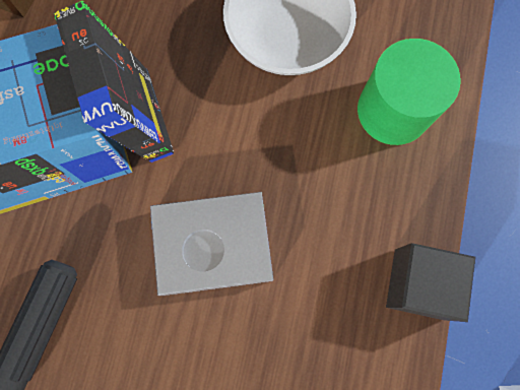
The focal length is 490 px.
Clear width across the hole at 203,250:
2.5 cm
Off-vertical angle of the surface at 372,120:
0°
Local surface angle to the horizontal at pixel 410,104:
0°
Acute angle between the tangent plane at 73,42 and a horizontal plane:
10°
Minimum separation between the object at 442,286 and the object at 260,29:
12.0 cm
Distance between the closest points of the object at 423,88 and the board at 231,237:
8.3 cm
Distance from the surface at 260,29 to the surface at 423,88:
12.0 cm
